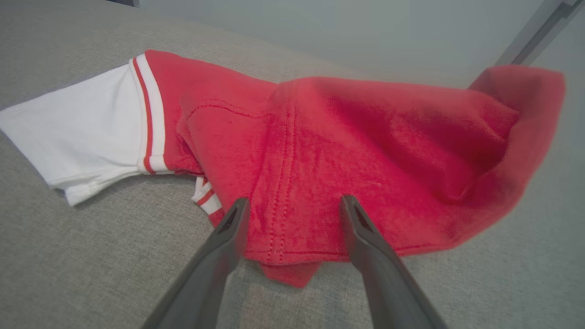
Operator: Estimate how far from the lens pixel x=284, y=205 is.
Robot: About 0.115 m.
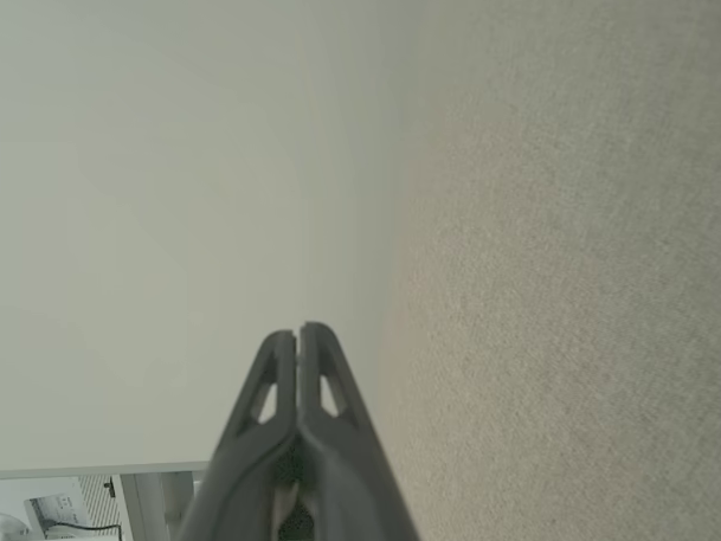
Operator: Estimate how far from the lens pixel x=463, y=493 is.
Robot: About 0.323 m.
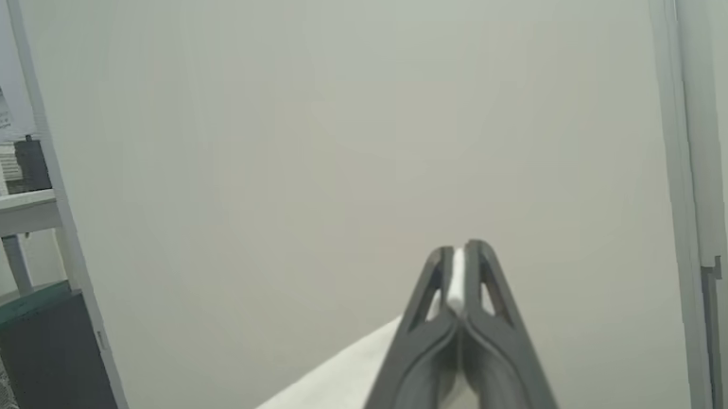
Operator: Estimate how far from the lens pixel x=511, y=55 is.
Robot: About 0.593 m.
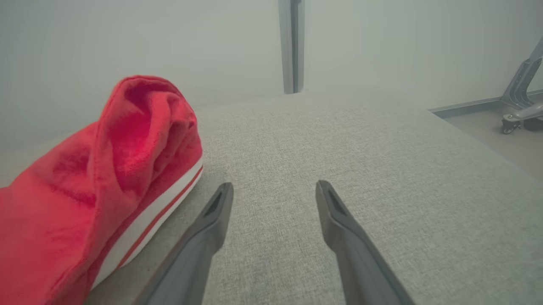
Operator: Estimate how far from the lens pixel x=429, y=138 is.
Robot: About 0.242 m.
